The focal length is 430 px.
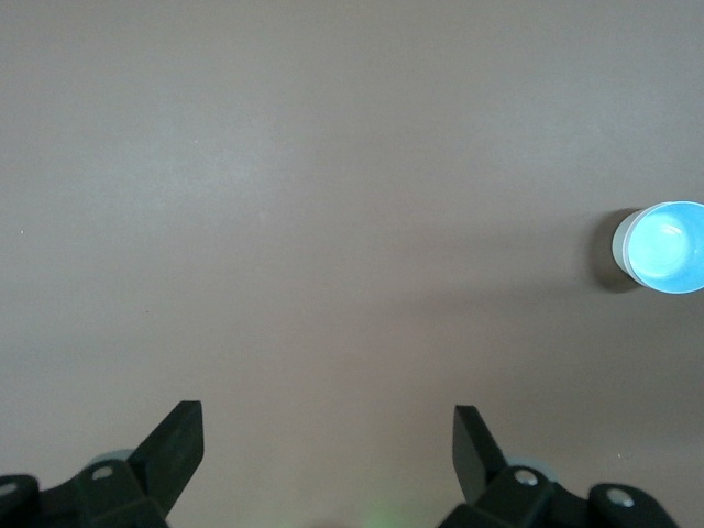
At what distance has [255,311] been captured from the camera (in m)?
0.625

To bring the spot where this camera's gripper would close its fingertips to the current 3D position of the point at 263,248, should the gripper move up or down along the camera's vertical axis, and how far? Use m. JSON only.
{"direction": "up", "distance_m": 0.092}

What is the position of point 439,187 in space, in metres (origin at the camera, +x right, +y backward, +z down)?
(0.118, -0.598, -0.114)

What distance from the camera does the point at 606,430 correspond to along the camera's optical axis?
652mm

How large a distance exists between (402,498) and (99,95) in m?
0.742

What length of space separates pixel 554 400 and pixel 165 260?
617 mm

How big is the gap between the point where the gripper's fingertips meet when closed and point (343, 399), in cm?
50.1

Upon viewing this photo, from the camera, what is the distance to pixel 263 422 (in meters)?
0.652

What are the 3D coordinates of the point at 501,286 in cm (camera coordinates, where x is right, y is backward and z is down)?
(21.2, -61.9, 2.6)

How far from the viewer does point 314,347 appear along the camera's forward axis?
633mm

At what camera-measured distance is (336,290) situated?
0.620 metres

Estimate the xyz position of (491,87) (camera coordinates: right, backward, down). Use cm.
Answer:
(18.5, -57.7, -24.7)

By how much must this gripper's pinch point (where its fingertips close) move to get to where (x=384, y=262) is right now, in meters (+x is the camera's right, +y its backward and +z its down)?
(0.052, -0.450, -0.071)

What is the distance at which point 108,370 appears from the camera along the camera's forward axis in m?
0.639

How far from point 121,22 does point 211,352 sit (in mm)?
469

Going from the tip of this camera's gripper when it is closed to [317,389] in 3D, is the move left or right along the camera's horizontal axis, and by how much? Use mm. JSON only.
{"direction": "left", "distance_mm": 47}

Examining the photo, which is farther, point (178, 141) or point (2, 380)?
point (2, 380)

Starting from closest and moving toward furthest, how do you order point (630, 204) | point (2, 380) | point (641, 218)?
point (641, 218) → point (630, 204) → point (2, 380)

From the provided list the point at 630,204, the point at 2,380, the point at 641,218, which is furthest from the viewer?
the point at 2,380

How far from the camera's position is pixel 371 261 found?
2.013 feet

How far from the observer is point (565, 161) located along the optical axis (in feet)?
1.944

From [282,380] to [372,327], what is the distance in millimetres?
158

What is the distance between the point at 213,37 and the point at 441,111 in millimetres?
322

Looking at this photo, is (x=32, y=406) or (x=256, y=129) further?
(x=32, y=406)

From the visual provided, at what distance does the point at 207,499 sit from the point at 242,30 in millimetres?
700

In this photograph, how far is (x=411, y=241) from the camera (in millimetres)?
610

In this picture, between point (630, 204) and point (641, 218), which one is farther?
point (630, 204)
